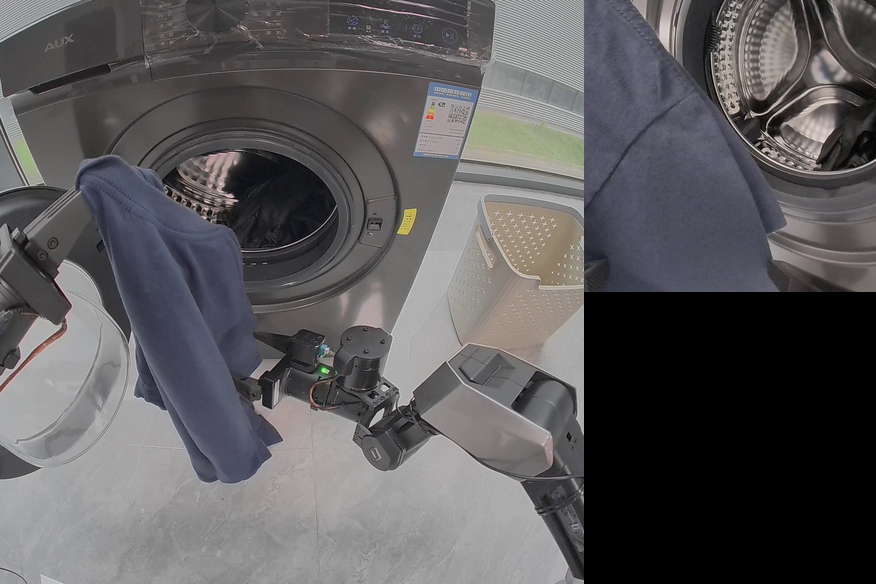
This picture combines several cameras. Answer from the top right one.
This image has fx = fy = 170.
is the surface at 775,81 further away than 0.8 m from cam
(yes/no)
No.
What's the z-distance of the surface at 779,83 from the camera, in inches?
18.3 in.
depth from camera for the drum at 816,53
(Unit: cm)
36.9 cm.
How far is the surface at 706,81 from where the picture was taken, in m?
0.298 m.
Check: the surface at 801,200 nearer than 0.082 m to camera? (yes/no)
No.
